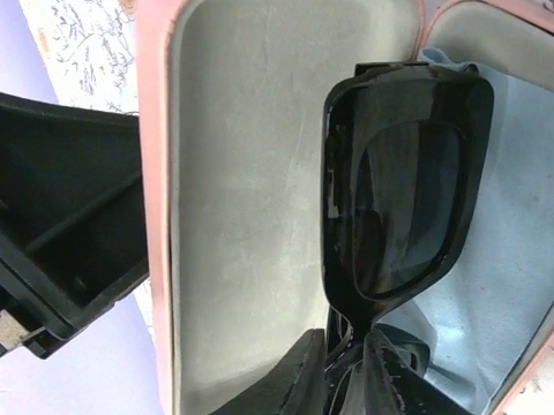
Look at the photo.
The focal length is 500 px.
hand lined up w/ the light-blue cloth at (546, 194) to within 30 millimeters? No.
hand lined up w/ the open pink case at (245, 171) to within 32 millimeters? No.
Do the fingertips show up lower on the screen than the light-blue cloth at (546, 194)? Yes.
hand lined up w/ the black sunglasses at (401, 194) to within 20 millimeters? No.
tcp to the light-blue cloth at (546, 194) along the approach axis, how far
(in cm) 1.9
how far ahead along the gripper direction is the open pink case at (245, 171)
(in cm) 1.7
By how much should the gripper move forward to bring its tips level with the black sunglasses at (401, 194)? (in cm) 1.2
